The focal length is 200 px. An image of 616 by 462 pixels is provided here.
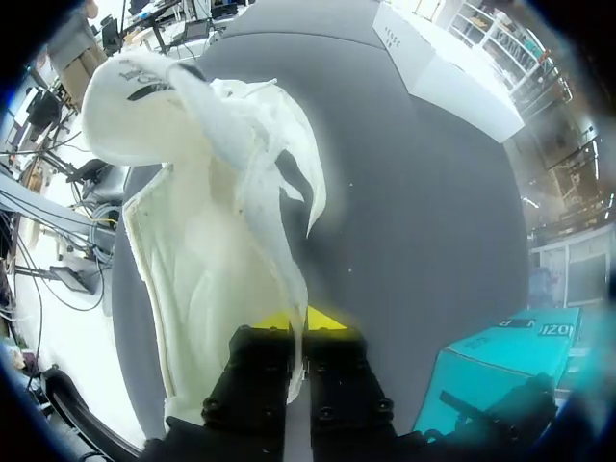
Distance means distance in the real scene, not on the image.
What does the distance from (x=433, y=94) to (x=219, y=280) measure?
1.347 feet

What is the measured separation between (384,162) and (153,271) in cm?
26.8

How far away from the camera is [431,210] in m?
0.20

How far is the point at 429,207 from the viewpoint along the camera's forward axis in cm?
20.3

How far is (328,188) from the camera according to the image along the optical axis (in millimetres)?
196

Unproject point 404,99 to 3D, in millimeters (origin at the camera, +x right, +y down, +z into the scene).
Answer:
(164, -213, 240)

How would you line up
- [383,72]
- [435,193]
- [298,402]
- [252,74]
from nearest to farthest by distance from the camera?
1. [298,402]
2. [435,193]
3. [252,74]
4. [383,72]

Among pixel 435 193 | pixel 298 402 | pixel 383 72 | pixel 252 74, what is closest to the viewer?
pixel 298 402

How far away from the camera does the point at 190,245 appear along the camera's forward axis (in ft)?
0.54

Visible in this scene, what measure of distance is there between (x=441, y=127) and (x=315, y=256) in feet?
0.95

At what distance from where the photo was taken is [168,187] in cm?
16.1

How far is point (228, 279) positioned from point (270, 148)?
120mm

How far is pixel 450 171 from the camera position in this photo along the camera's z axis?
0.22 meters

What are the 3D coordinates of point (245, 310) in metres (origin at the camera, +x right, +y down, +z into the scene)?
(-0.046, 0.063, 0.155)

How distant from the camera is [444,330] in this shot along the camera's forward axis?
176 millimetres

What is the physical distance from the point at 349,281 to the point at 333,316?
1.40 inches

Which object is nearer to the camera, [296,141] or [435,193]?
[296,141]

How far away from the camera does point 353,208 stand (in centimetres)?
19.4

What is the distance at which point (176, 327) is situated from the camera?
14.7cm

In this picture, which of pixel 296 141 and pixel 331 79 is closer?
pixel 296 141

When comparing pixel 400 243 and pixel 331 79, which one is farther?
pixel 331 79

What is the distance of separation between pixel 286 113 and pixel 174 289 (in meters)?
0.20

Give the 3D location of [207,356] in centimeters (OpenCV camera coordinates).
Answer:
(-8.8, 11.4, 14.9)
